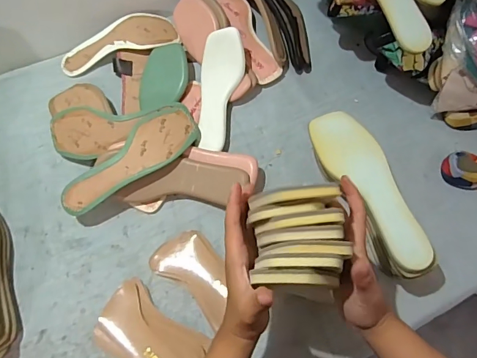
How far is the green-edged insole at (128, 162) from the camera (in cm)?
61.7
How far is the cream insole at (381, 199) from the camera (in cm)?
55.1
